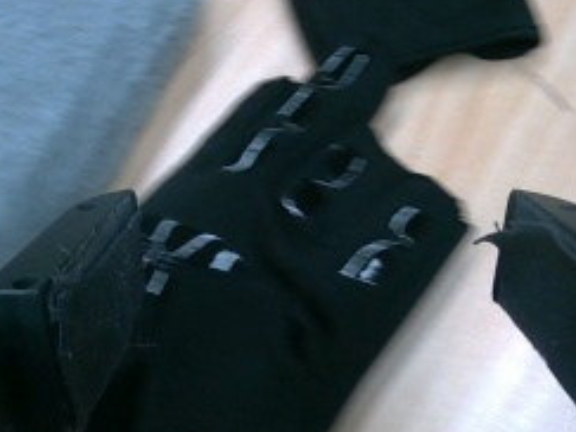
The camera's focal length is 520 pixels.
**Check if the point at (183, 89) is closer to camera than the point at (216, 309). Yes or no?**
no

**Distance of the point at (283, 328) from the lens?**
0.151 meters

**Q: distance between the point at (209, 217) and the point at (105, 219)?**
0.073 meters

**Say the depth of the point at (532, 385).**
0.158 meters

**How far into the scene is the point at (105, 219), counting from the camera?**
0.092 meters

